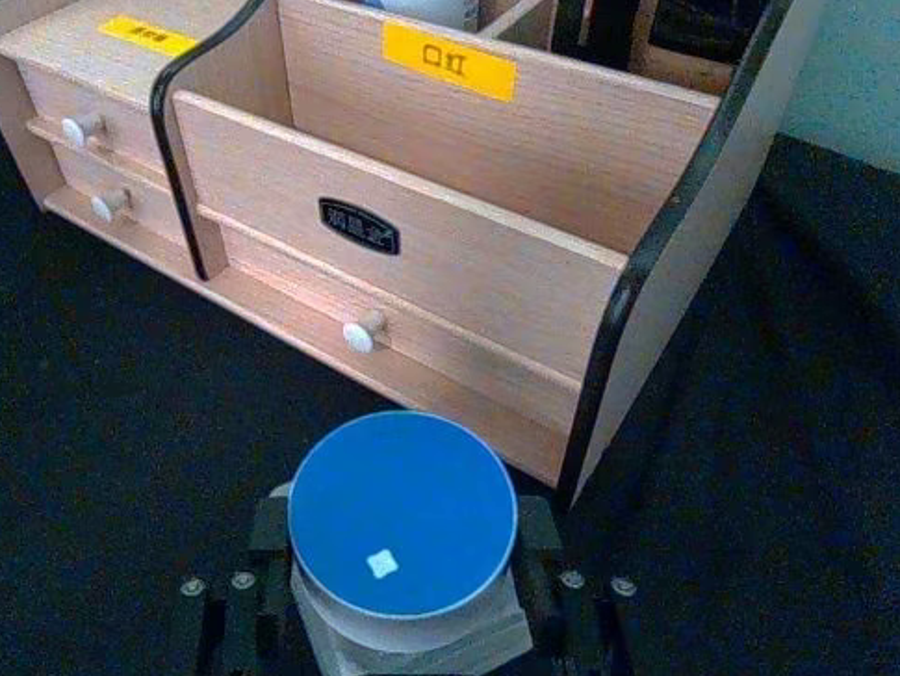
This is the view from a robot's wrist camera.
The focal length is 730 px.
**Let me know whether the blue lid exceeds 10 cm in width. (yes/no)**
No

